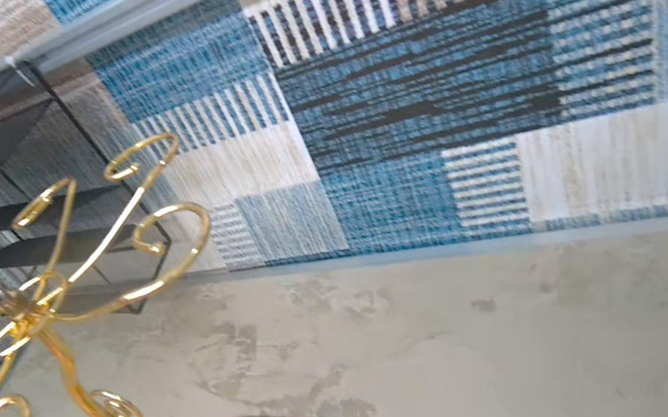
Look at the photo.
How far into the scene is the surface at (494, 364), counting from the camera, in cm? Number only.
50.4

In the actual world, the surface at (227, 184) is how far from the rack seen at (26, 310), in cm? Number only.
43.3

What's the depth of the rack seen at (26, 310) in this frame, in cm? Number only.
23.9

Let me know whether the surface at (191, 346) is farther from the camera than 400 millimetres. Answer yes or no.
yes

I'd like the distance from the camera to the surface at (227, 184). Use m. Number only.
0.665

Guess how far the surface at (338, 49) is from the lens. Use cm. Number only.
52.7

